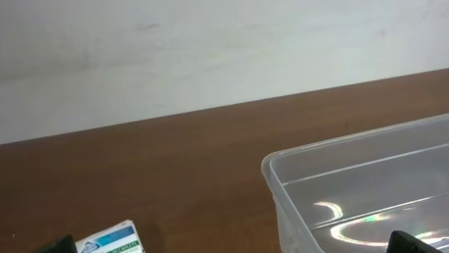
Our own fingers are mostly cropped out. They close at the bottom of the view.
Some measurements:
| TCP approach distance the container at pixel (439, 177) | 21.3 centimetres |
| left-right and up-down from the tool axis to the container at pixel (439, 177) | 21.8 centimetres to the right, 11.3 centimetres down |
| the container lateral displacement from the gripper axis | 21.8 centimetres to the right |
